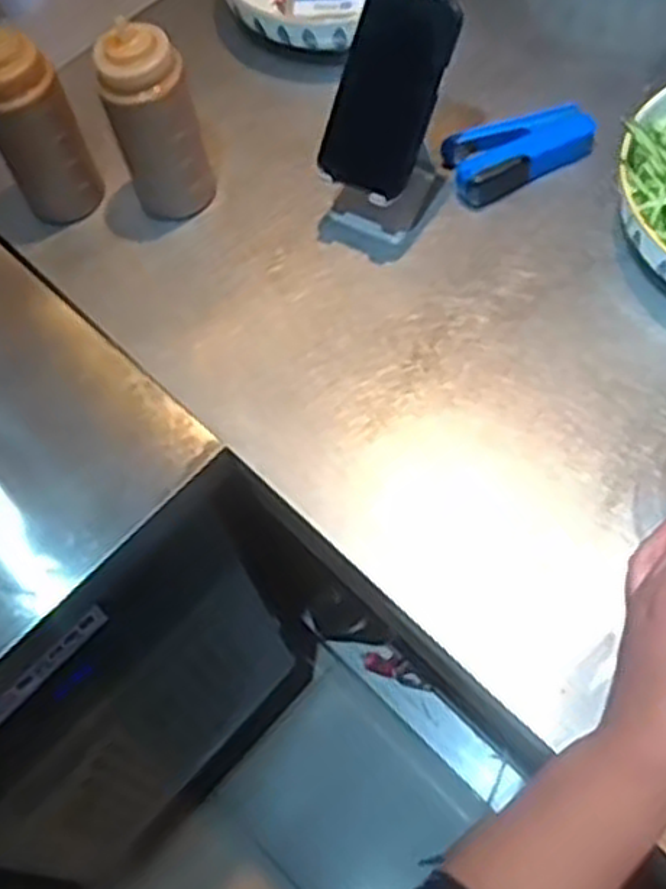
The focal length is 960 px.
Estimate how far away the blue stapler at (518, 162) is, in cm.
79.9
